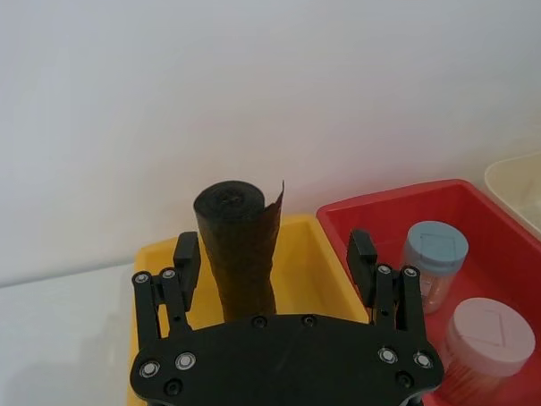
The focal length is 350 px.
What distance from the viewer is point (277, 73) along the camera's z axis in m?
0.323

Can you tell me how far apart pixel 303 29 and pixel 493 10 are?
0.195 metres

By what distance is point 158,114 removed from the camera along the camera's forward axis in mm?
318

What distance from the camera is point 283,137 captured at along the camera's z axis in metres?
0.364

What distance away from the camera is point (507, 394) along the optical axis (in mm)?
291

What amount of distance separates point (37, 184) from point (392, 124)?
1.210 ft

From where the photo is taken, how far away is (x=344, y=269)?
0.312 metres

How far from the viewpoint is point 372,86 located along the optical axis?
1.169 ft

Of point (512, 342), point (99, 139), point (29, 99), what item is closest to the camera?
point (512, 342)

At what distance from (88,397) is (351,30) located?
1.316 feet

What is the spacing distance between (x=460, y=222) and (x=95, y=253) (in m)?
0.430

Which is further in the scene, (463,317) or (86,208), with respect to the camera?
(86,208)

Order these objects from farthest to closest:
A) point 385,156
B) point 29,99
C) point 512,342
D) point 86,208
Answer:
point 385,156 > point 86,208 > point 29,99 > point 512,342

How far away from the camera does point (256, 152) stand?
366 millimetres

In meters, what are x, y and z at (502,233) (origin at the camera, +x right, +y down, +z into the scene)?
(0.240, 0.032, 0.362)

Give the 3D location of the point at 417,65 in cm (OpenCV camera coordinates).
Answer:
(14.9, -13.9, 35.6)

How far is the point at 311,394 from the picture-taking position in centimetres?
9.5

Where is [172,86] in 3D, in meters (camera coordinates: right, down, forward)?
(-0.085, -0.101, 0.304)

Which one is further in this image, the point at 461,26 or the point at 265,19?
the point at 461,26

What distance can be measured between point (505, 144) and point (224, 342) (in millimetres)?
485

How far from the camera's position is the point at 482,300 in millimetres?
258

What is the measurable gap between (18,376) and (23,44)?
0.941 feet

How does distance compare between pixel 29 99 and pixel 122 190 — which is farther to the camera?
pixel 122 190
